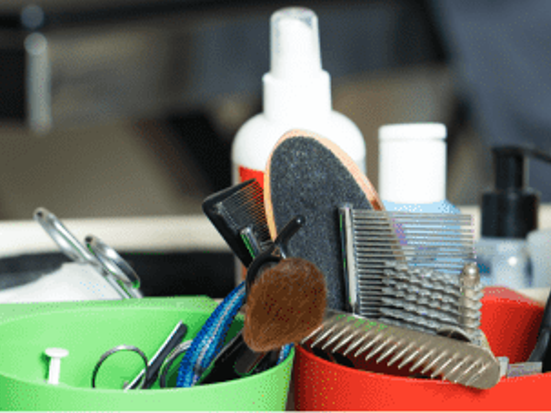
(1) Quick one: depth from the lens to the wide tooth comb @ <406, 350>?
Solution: 70.3 cm
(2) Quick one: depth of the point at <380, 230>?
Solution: 73.7 cm
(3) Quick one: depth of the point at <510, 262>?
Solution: 87.4 cm
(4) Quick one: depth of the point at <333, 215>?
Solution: 75.0 cm
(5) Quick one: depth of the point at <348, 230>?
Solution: 73.7 cm
